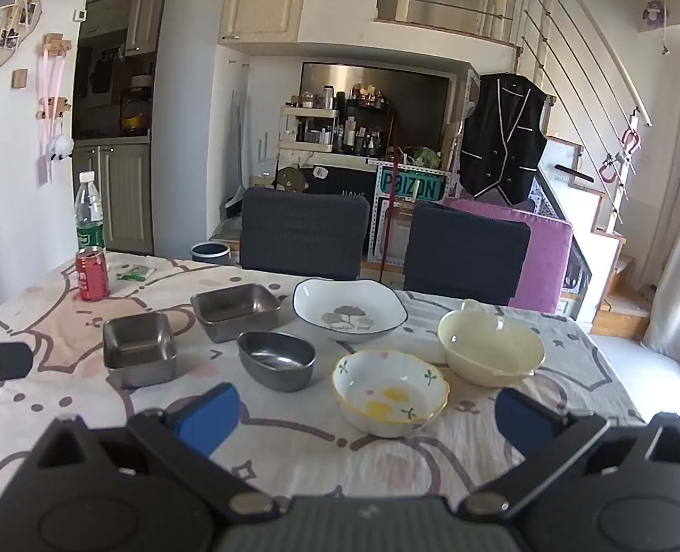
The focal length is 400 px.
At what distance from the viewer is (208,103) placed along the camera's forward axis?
88.80 inches

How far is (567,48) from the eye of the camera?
1787 millimetres

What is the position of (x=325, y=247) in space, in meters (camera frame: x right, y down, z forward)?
(-0.046, -0.093, 1.280)

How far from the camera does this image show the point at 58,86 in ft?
3.30

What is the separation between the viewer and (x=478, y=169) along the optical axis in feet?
6.75

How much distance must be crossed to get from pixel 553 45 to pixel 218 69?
2039 millimetres

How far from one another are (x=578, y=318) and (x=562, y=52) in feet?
5.68

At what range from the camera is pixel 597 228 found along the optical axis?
2.14 metres

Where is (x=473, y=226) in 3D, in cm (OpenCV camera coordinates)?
(42.5, -16.1, 122.0)

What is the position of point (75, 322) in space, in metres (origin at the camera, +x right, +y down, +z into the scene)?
(-0.492, 0.077, 0.617)

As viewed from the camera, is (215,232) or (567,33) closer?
(567,33)

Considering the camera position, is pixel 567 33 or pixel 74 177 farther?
pixel 74 177

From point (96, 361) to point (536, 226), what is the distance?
2.07 meters

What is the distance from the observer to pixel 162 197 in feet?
8.37

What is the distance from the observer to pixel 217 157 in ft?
8.25

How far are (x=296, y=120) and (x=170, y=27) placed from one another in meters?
1.13

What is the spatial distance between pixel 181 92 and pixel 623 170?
9.337 ft

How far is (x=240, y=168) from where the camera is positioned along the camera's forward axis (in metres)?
2.81

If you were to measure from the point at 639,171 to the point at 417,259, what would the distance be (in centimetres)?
241.3

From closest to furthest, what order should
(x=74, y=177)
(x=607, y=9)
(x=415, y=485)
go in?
1. (x=415, y=485)
2. (x=607, y=9)
3. (x=74, y=177)

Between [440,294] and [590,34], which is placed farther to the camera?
[590,34]

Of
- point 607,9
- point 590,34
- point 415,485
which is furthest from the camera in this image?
point 607,9

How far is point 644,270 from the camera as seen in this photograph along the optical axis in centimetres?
258.7
